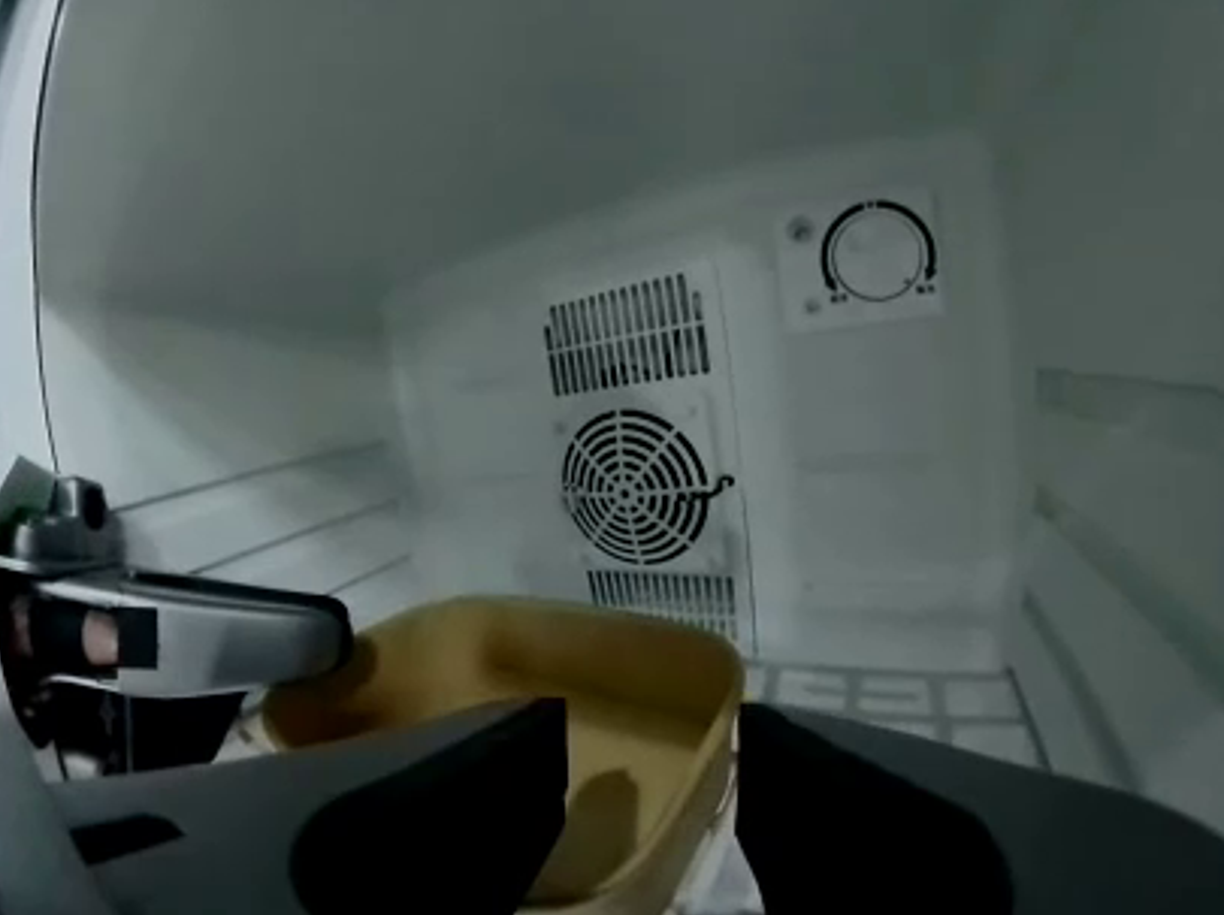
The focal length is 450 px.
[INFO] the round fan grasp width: 84 mm
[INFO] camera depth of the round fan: 219 mm
